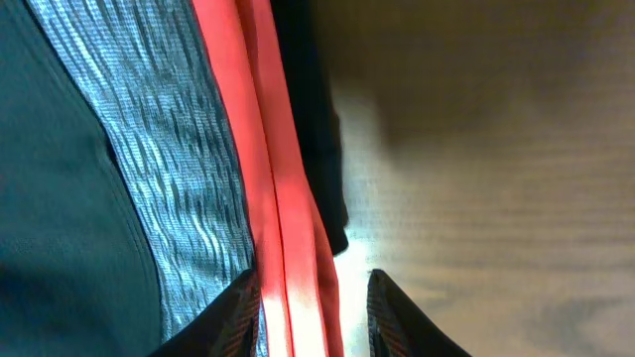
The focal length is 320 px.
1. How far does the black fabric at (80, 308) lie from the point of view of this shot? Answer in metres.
0.155
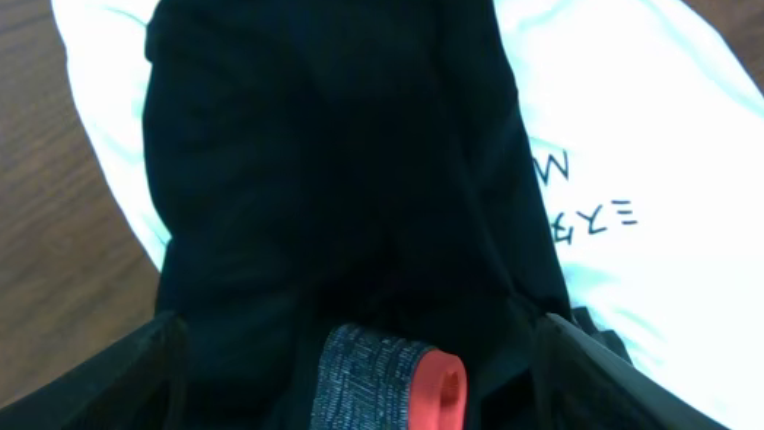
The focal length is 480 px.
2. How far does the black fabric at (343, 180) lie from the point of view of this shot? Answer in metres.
0.196
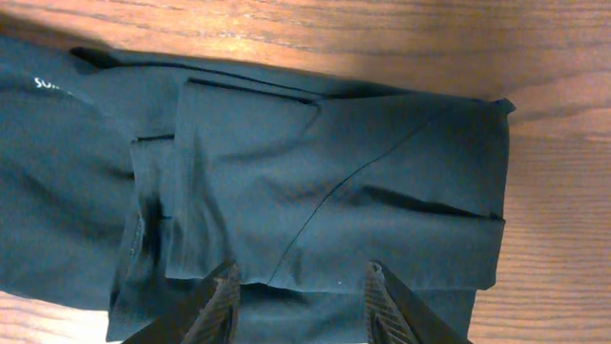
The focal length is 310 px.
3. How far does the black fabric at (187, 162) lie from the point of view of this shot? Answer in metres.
0.193
